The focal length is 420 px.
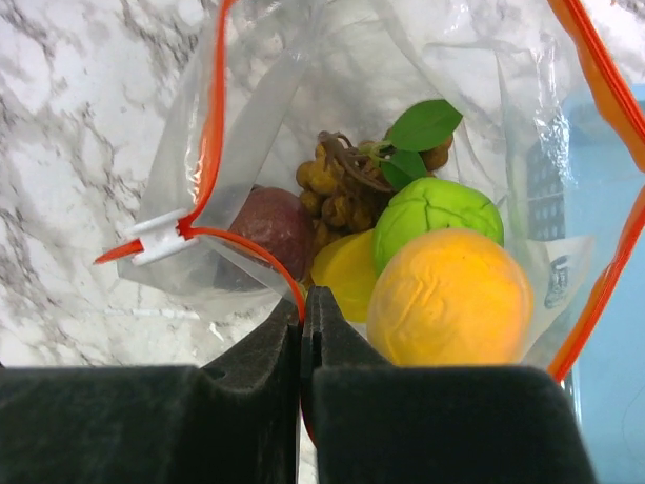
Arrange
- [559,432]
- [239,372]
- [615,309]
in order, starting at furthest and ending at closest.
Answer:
[615,309]
[239,372]
[559,432]

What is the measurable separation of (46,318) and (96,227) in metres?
0.095

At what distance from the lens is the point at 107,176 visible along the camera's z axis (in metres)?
0.381

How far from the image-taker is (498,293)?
158mm

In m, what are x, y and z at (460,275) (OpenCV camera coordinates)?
(0.053, 0.013, 0.158)

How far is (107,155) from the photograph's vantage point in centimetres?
38.2

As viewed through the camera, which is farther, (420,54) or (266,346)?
(420,54)

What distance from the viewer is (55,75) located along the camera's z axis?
393 millimetres

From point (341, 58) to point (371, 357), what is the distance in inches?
13.17

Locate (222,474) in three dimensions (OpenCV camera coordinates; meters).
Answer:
(-0.009, 0.022, 0.038)

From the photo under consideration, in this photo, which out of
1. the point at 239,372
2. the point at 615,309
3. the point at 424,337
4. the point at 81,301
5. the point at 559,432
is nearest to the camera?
the point at 559,432

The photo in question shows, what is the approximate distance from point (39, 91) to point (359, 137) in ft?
1.014

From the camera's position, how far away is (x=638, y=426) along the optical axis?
316mm

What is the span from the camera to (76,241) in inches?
14.99

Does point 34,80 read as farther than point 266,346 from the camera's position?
Yes

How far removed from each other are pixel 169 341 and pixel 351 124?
248 mm

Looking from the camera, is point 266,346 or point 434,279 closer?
point 266,346

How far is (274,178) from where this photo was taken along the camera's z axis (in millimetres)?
361

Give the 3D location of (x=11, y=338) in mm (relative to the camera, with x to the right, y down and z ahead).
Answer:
(-289, 89, 383)

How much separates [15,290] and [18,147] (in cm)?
13.6

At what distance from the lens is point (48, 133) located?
1.280 ft

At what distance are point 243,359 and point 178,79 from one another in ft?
1.185

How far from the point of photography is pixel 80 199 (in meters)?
0.383
